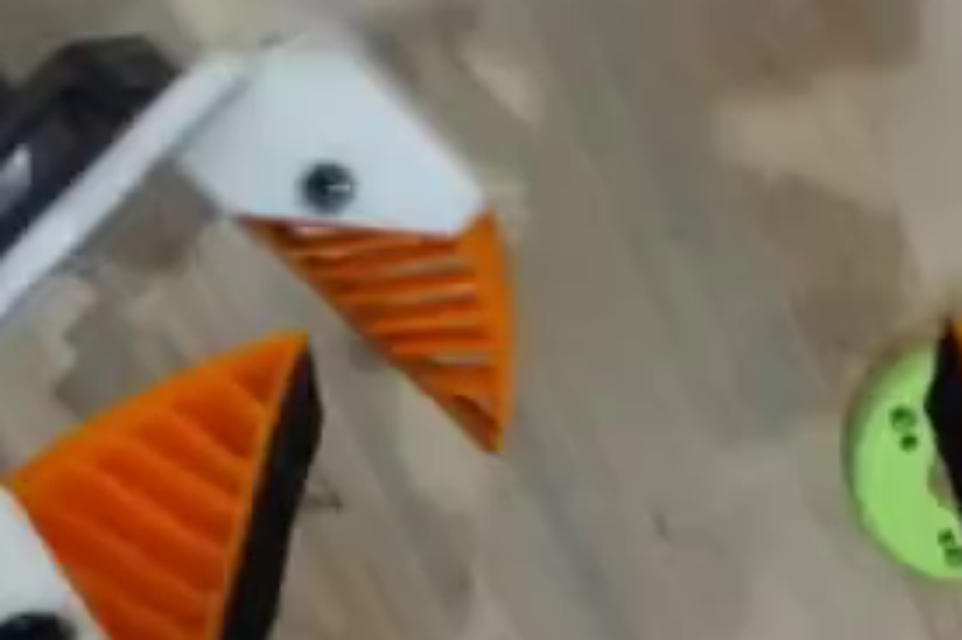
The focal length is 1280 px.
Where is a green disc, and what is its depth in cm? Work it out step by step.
Location: (911, 519)
Edge pixels: (883, 368), (918, 572)
Size in pixels = √((918 - 883)² + (572 - 368)²) = 207 px
Physical size ≈ 7.5 cm
Distance from the camera = focal length · physical size / size in pixels = 1280 · 7.5 / 207 = 46.4 cm
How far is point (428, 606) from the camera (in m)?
0.475
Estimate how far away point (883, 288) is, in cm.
45.3
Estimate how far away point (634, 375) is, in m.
0.457
